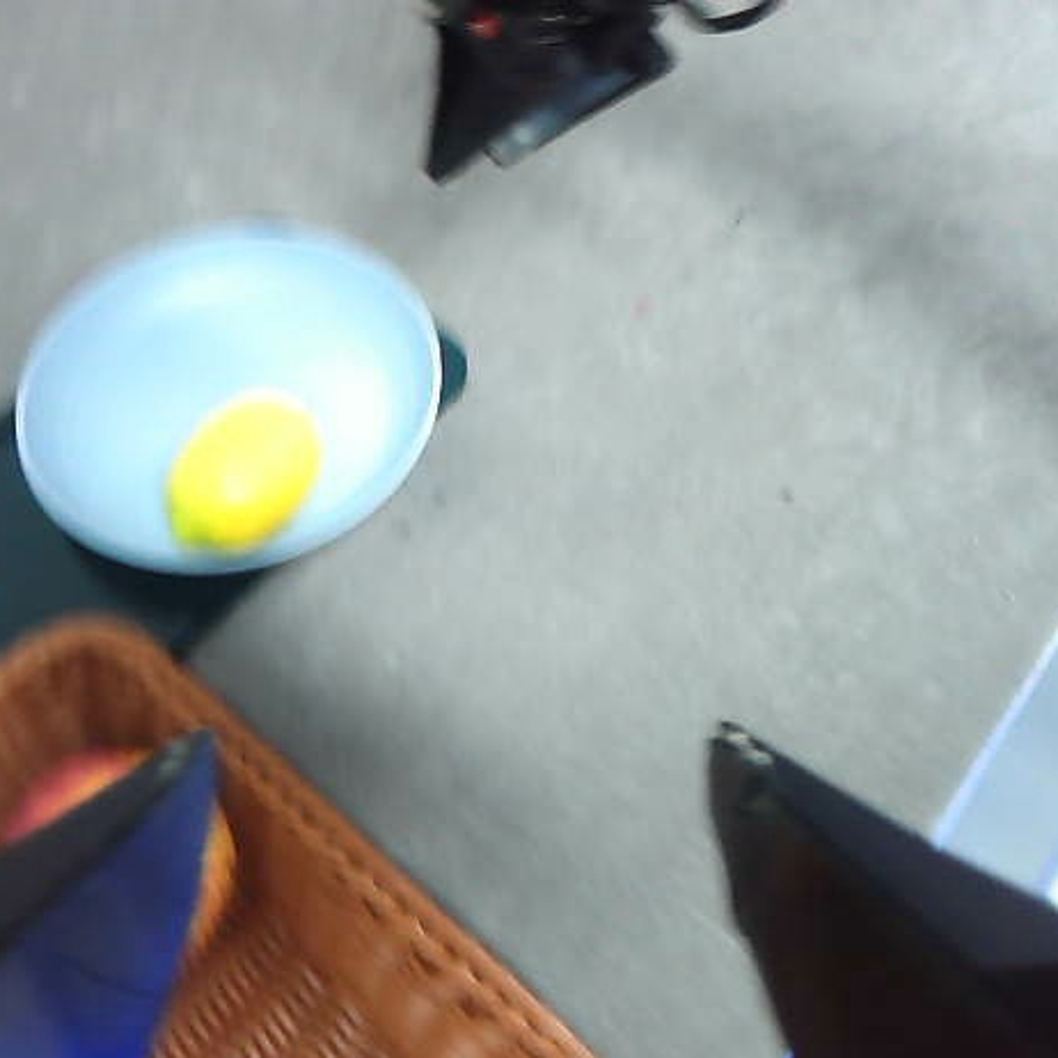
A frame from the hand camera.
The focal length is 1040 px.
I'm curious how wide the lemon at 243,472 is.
5.8 cm

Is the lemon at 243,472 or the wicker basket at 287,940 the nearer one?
the wicker basket

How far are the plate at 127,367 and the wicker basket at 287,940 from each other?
30.5 cm

